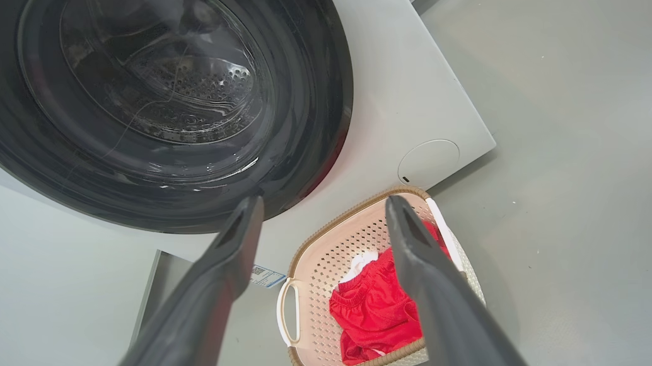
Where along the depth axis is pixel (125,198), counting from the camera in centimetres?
50.4 centimetres
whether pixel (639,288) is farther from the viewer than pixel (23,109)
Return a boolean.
false
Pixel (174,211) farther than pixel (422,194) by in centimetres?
9.8 centimetres
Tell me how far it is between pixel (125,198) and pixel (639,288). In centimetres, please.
71.4 centimetres
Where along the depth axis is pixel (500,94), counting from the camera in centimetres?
62.0 centimetres
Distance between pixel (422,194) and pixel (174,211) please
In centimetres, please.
40.4 centimetres
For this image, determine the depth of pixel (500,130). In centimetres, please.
57.6 centimetres
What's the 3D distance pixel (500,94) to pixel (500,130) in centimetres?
9.4 centimetres
